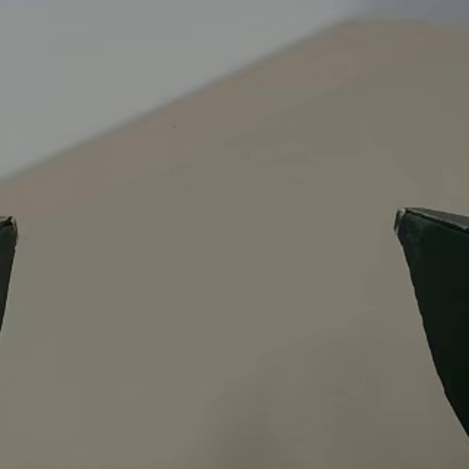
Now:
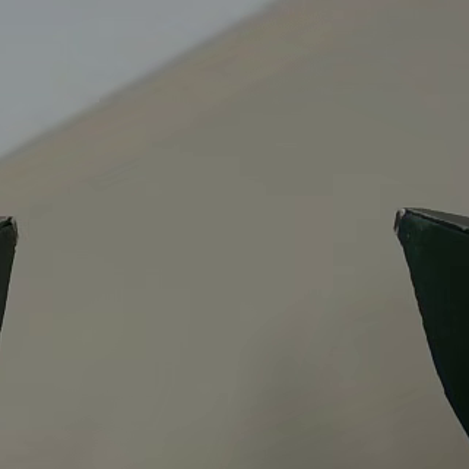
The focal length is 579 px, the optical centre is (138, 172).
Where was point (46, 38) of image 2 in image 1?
[11, 88]
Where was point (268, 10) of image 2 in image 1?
[225, 81]
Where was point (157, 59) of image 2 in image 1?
[117, 117]
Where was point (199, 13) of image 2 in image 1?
[161, 78]
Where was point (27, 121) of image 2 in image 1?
out of view
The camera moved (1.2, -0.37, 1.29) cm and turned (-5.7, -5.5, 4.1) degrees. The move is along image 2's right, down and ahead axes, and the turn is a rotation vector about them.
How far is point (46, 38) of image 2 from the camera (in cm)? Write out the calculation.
In image 1: (11, 88)
Lens distortion: small
Without the rotation = (11, 88) rotated by (5.7, 5.5, -4.1) degrees = (59, 37)
Disparity in x = 59 − 46 = 13 px
Pixels from centre = 59 − 138 = -79 px
Depth = (focal length × move right − pixels from centre × move ahead) / disparity = (579 × 1.2 − (-79) × 1.29) / 13 = (694.8 − (-101.91)) / 13 = 796.71 / 13 = 61.3 cm
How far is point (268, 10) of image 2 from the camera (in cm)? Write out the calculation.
In image 1: (225, 81)
Lens distortion: small
Without the rotation = (225, 81) rotated by (5.7, 5.5, -4.1) degrees = (276, 10)
Disparity in x = 276 − 268 = 8 px, too small to triangulate
Depth by eye ≈ 59.1 cm
